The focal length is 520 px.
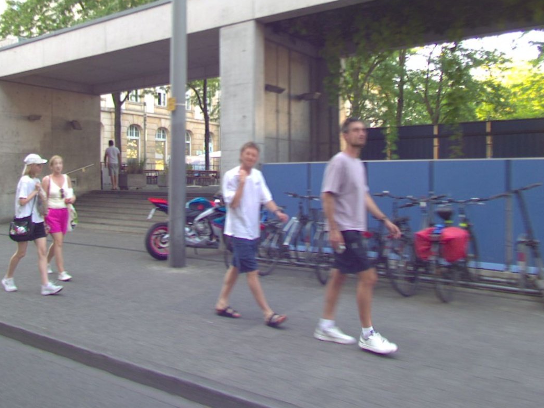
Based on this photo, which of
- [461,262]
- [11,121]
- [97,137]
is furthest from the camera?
[97,137]

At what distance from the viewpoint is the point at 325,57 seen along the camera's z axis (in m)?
10.9

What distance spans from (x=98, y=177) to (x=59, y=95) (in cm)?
302

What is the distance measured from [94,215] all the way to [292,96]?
658cm

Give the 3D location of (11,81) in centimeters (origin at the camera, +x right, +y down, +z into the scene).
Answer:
(-780, -353, 1464)

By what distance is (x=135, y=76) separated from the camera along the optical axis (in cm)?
1566

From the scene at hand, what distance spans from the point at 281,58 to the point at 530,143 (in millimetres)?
5176

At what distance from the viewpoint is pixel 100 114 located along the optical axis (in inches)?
693

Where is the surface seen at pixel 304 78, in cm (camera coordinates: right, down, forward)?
(74, -285, 1222)

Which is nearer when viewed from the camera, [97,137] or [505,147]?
[505,147]

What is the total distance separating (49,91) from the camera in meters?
15.8

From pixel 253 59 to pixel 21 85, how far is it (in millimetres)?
9142

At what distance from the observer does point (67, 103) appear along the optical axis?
53.7ft

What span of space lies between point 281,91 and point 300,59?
6.01 feet

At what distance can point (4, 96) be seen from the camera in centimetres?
1449

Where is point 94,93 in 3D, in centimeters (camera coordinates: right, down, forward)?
(-610, -368, 1716)

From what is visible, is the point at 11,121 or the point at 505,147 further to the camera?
the point at 11,121

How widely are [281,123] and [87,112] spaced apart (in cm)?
877

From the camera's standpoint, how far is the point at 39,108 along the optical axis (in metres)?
15.5

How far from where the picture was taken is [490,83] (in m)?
35.8

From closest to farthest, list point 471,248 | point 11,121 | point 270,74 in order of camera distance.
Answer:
1. point 471,248
2. point 270,74
3. point 11,121

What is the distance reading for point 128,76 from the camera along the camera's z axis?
15.6m

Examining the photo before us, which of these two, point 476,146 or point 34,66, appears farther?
point 34,66
